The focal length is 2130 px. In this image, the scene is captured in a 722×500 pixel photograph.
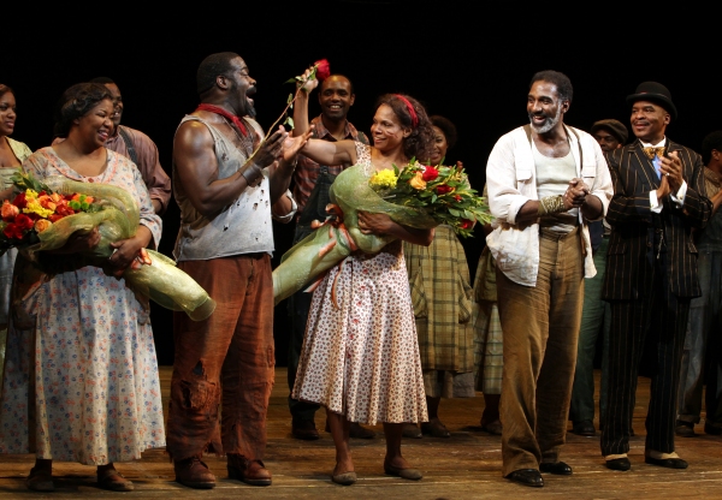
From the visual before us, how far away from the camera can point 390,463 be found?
9.82 m

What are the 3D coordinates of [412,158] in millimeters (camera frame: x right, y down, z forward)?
(232, -418, 9677)

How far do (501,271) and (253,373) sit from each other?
1.43 m

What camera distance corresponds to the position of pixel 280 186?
9.49 metres

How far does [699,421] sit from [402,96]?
4246 millimetres

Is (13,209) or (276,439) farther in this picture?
(276,439)

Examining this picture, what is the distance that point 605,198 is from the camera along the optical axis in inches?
401

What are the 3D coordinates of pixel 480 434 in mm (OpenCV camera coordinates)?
(701, 1082, 12478)

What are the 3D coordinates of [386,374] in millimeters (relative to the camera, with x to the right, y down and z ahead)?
(118, 566, 9685)

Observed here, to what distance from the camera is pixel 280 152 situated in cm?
891

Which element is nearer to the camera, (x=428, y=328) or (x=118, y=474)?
(x=118, y=474)

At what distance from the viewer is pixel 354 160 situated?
1000cm

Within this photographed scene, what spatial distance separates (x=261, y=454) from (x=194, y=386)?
59 cm

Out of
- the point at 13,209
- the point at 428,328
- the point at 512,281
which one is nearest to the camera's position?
the point at 13,209

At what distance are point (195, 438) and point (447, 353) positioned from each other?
11.7 feet

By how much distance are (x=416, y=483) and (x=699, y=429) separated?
4.43m

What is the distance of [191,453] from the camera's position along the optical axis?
8.84m

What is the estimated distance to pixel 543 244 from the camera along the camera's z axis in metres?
9.92

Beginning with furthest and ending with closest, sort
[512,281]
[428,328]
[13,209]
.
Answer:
[428,328], [512,281], [13,209]

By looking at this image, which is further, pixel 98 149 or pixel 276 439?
pixel 276 439

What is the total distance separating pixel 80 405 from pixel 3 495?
47 centimetres

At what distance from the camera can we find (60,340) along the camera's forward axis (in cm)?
848

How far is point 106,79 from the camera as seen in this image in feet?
36.4
